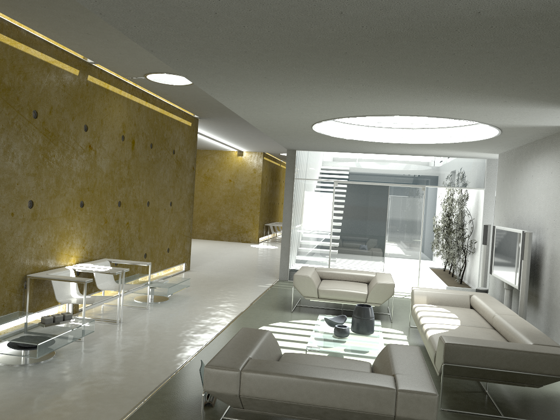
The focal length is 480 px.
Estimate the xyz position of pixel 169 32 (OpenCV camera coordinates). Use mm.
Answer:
(-702, -1131, 3091)

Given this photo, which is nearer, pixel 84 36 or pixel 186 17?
pixel 186 17

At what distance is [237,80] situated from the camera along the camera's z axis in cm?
427

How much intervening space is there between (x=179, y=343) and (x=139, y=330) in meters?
0.68

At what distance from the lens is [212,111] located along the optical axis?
9.45 metres

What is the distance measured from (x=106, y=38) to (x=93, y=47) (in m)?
0.48

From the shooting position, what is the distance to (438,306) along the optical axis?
625cm

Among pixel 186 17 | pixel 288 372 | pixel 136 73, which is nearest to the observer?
pixel 186 17

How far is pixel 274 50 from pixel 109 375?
316 centimetres

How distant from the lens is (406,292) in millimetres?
9526

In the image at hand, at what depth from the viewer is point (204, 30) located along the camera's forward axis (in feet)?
9.87

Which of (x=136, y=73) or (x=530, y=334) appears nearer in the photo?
(x=530, y=334)

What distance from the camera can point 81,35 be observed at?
204 inches

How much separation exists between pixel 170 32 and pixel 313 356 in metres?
2.65

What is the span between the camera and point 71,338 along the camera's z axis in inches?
184

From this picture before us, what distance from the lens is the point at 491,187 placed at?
932 cm

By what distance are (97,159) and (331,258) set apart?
16.5 feet

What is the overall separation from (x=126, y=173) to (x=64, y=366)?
3633mm

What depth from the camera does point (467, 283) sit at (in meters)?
10.2

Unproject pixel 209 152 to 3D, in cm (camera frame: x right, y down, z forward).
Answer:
(-258, -208, 1769)

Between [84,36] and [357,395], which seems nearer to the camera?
[357,395]

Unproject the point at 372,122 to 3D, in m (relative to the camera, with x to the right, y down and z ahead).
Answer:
(1.46, -1.38, 7.68)

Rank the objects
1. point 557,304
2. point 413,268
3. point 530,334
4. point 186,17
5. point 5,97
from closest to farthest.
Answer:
point 186,17 < point 530,334 < point 5,97 < point 557,304 < point 413,268
